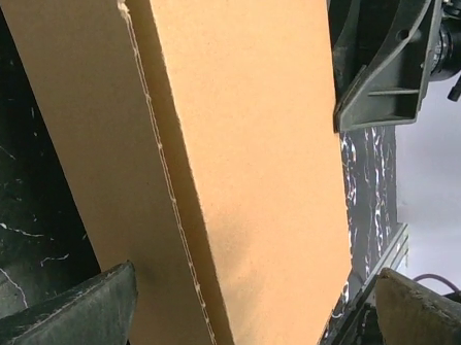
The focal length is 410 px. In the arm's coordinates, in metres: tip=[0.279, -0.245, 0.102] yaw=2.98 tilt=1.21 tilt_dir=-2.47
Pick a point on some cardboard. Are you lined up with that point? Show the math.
Cardboard: pixel (185, 93)
Where the gripper would land, going straight down: (231, 273)
Error right in the image ≈ -0.026 m
Error up in the image ≈ 0.062 m
Image right, in the arm's axes = (cos(yaw), sin(yaw)) = (cos(2.98), sin(2.98)) = (-0.987, 0.161)
Image up, in the arm's axes = (-sin(yaw), cos(yaw)) = (-0.161, -0.987)
Move = error right * image right + error up * image up = -0.026 * (-0.987, 0.161) + 0.062 * (-0.161, -0.987) = (0.016, -0.065) m
Goal = tip + move = (0.279, -0.245) + (0.016, -0.065) = (0.295, -0.310) m
Length of the move = sqrt(0.016^2 + (-0.065)^2) = 0.067 m
Lined up (within 0.02 m)? 0.067 >= 0.02, so no
